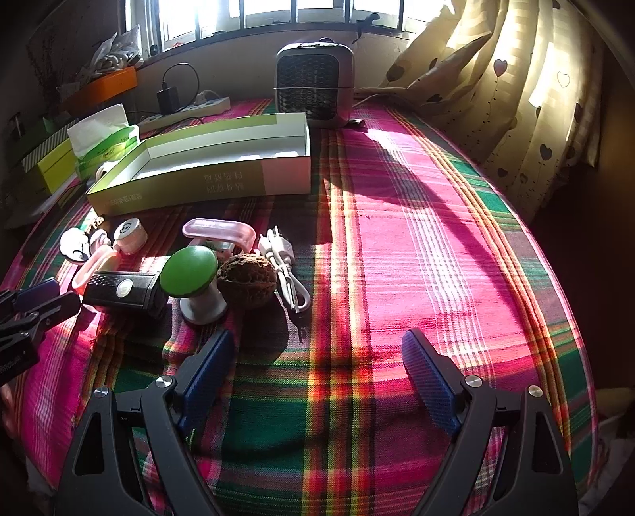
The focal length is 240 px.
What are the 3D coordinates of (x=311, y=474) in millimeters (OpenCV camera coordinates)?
(-2, 89, 76)

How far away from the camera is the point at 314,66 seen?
242 mm

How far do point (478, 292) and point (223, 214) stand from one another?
19.9cm

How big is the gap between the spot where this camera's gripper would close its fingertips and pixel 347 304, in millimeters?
23

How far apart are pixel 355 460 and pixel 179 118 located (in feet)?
2.074

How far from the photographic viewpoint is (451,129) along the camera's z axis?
0.566 m

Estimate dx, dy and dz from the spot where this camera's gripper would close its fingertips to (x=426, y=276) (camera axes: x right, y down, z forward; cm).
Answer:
(7.1, -3.0, 1.7)

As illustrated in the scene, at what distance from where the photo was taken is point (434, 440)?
0.271 feet

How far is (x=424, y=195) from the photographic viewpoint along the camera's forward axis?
206 mm

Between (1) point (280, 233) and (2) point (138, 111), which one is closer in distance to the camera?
(1) point (280, 233)

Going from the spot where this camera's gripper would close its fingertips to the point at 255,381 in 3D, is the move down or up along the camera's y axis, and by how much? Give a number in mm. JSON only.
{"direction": "down", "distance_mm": 19}

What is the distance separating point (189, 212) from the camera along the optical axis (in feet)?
0.624

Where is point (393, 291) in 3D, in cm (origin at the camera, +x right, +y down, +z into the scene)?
(4.6, 1.5, 14.0)

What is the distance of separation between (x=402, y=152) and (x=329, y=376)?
10.79 inches

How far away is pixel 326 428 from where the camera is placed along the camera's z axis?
0.298 ft

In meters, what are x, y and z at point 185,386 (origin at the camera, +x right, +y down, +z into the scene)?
(-0.043, 0.040, 0.066)

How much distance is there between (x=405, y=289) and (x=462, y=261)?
0.057m

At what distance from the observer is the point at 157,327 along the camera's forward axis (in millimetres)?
121

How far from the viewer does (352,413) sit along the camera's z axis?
0.312ft

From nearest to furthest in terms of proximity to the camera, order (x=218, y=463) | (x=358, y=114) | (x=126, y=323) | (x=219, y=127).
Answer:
(x=218, y=463), (x=126, y=323), (x=219, y=127), (x=358, y=114)

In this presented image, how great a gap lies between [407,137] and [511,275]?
26.3 cm

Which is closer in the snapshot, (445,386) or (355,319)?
(445,386)

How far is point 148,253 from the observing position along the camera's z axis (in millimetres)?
161

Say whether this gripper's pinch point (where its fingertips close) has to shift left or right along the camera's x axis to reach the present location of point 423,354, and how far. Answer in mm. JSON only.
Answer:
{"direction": "right", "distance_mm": 42}

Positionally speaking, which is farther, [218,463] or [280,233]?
[280,233]

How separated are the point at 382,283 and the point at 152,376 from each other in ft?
0.475

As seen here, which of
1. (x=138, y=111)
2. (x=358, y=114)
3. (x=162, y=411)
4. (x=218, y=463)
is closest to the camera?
(x=162, y=411)
